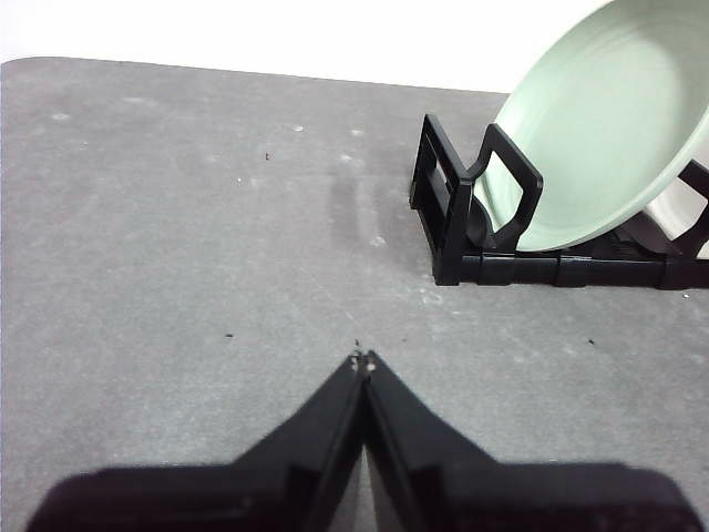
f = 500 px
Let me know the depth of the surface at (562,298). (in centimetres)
34.5 cm

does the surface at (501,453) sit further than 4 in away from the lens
Yes

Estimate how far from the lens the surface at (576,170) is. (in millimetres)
359 mm

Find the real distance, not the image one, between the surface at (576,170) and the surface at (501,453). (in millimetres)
216 mm

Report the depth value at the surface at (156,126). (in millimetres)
503 mm

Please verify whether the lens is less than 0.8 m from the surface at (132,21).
Yes

